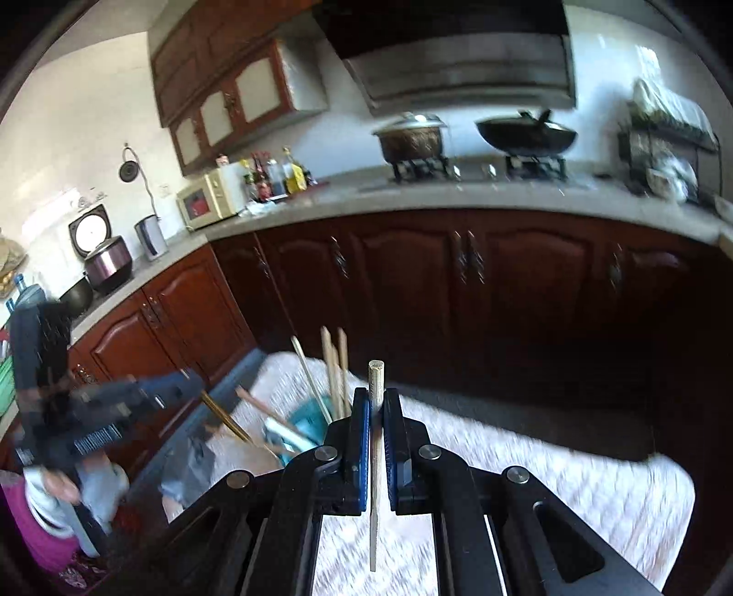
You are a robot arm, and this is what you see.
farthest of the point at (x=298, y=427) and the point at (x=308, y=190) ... The point at (x=308, y=190).
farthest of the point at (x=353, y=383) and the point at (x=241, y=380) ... The point at (x=241, y=380).
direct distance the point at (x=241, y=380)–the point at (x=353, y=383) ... 1.20 m.
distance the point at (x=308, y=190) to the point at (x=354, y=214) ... 0.53 m.
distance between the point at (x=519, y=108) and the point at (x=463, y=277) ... 0.78 m.
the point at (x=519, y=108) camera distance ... 0.74 m.
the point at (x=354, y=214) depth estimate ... 0.79 m.
